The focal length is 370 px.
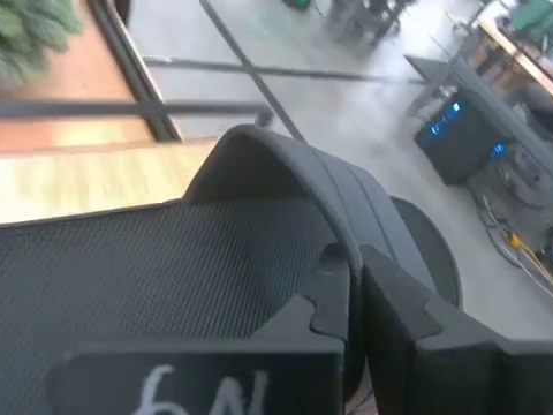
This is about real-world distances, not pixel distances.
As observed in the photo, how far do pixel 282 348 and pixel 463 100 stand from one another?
2.808 meters

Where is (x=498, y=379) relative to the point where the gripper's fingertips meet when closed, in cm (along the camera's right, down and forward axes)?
(0.2, -0.1, -7.3)

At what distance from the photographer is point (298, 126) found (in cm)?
215.5

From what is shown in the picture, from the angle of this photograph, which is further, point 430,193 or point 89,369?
point 430,193

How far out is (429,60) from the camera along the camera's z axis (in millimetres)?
3681

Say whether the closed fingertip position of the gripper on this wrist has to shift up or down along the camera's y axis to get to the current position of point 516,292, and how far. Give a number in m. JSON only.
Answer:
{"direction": "down", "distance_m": 0.508}

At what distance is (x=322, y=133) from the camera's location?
2.233 meters

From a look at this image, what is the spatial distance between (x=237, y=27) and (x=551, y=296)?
9.079 ft

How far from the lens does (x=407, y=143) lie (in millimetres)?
2664

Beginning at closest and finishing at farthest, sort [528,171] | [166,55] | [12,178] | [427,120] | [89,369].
[89,369] → [12,178] → [166,55] → [528,171] → [427,120]

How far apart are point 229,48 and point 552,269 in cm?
264.1

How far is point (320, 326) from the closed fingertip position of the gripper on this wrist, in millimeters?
49

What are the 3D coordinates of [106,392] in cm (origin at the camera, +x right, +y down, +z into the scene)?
(-1.6, 1.8, 3.7)

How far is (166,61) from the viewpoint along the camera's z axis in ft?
6.434

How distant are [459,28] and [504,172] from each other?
5.896 ft

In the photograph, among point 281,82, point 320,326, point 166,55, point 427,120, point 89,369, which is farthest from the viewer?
point 427,120

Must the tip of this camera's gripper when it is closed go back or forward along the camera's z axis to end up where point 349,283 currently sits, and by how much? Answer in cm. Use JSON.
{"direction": "back", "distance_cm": 2.5}

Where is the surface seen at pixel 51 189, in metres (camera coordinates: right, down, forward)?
(-0.112, -0.009, 0.195)

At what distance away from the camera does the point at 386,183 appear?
7.316ft

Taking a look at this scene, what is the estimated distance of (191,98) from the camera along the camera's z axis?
1.882 meters

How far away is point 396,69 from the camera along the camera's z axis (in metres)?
3.389

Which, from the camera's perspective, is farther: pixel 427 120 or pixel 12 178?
pixel 427 120

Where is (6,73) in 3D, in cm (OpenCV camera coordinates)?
(-23.1, -11.5, 33.8)

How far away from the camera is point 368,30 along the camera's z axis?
10.277 feet

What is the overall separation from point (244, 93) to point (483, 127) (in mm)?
1561

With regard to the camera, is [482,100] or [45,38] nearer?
[45,38]

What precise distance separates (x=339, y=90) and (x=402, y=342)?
9.108 feet
